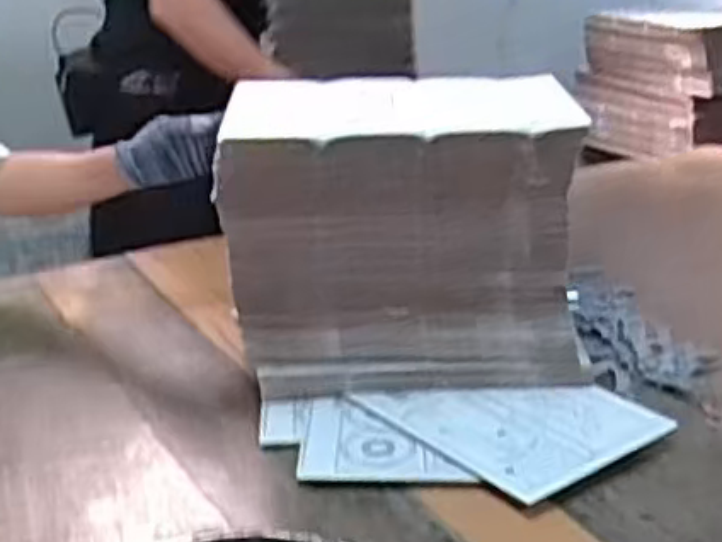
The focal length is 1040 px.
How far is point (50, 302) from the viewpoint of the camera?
1.489 metres

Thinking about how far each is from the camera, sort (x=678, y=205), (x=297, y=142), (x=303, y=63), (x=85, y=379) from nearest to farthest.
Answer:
(x=297, y=142), (x=85, y=379), (x=303, y=63), (x=678, y=205)

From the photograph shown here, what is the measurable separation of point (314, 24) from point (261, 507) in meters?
0.983

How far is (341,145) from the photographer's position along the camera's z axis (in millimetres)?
1075

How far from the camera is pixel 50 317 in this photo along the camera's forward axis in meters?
1.437

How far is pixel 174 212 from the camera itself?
6.128ft

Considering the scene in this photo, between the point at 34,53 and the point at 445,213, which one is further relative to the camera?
the point at 34,53

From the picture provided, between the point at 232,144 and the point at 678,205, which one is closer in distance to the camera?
the point at 232,144

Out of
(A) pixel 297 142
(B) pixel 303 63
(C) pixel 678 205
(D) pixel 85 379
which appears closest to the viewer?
(A) pixel 297 142

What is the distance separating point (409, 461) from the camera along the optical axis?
1.046 metres

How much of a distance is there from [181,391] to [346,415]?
20.3cm

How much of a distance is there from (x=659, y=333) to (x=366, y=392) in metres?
0.436

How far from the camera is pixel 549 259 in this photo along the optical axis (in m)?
1.140

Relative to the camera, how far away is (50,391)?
3.995 ft

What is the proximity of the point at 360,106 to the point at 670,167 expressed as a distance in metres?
1.002

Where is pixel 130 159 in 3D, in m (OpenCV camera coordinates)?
(-0.289, -0.139, 1.331)

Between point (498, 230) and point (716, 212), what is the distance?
0.884 m

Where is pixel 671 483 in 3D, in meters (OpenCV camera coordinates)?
(0.311, 0.212, 1.028)

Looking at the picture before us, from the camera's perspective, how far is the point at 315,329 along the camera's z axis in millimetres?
1169

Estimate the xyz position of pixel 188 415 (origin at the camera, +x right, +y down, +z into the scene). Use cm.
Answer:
(-19.1, 16.0, 115.3)

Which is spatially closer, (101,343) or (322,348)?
(322,348)

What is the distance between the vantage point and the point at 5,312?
1464 mm

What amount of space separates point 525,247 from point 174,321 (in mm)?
503
